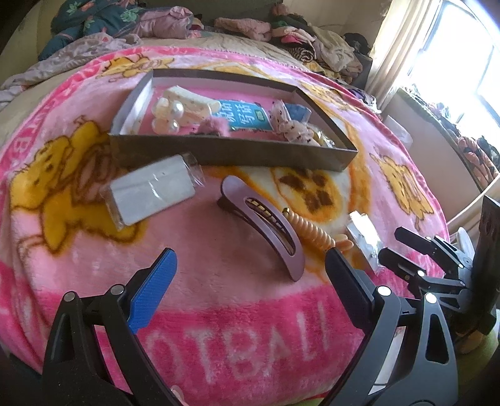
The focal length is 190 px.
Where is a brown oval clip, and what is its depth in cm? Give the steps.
Location: (238, 199)
Edge pixels: (222, 181), (304, 264)
Apparent size = √((304 - 222)² + (264 - 181)²) = 117 px
Actual size ≈ 10.1 cm
Depth = focal length · actual size / apparent size = 190 · 10.1 / 117 = 16.4 cm
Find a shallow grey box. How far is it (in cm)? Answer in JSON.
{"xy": [132, 150], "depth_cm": 15.0}
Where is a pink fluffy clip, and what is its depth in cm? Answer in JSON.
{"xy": [217, 126], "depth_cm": 18.2}
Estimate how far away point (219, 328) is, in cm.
11.6
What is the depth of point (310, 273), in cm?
16.2
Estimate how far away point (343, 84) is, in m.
1.32
